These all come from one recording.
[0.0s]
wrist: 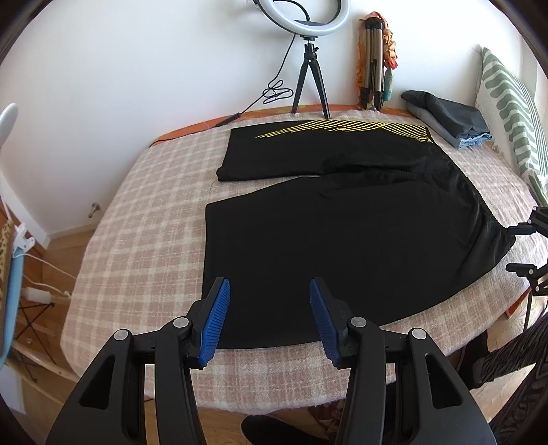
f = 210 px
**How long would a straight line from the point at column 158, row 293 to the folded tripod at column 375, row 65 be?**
68.6 centimetres.

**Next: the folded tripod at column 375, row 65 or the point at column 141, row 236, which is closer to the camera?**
The point at column 141, row 236.

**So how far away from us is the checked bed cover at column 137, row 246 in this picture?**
26.5 centimetres.

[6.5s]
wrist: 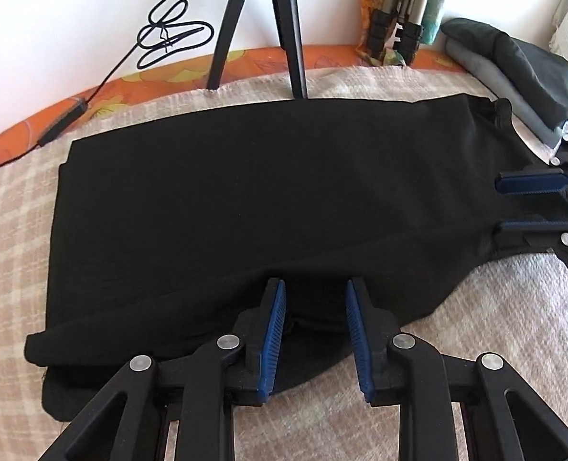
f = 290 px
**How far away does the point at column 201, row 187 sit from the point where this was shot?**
19.1 centimetres.

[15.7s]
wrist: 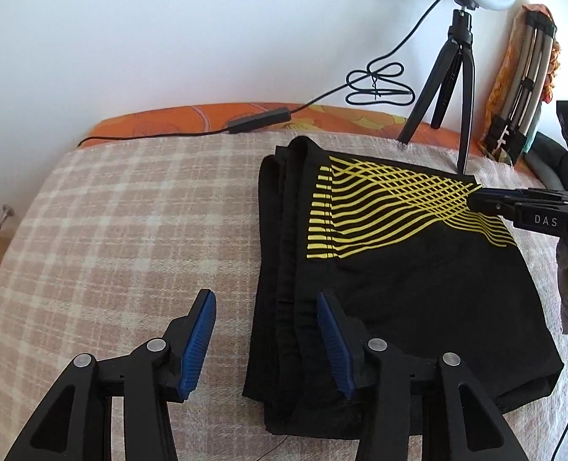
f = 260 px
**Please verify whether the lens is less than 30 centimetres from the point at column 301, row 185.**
Yes.

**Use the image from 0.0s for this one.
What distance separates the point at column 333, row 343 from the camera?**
7.1 centimetres.

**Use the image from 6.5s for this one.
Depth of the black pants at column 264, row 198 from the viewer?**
19.0 centimetres.

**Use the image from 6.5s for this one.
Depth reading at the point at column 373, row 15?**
29.3 centimetres.

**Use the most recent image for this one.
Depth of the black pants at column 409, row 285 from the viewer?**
15.0 centimetres.

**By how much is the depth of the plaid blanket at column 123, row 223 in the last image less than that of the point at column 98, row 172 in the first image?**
43.8 centimetres.

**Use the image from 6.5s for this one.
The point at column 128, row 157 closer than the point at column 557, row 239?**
No.

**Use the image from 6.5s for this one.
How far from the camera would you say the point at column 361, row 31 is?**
32.0 centimetres.

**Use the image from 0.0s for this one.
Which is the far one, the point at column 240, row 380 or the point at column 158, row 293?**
The point at column 158, row 293.

